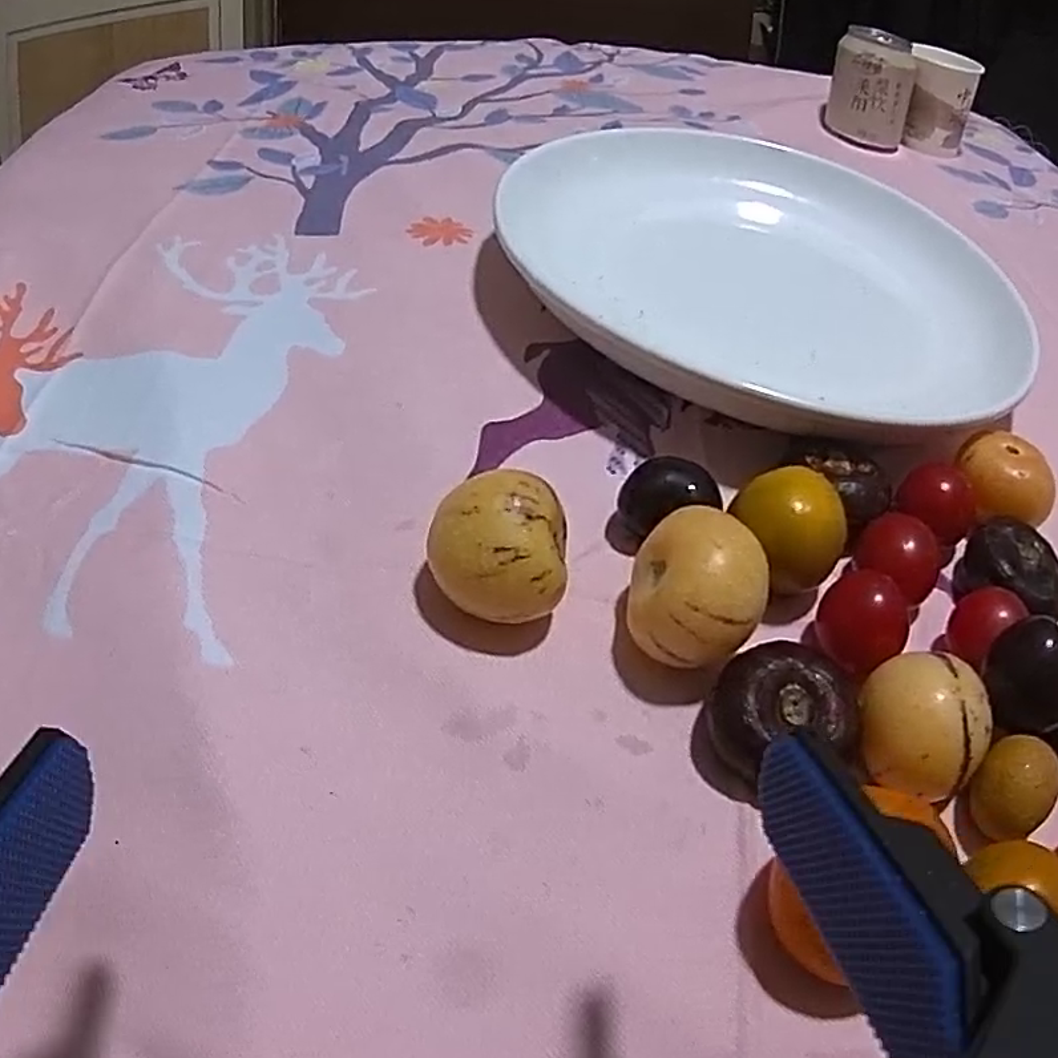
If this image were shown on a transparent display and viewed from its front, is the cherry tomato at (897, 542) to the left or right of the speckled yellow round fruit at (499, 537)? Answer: right
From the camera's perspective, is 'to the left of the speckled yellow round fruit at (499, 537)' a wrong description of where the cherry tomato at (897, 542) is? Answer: yes
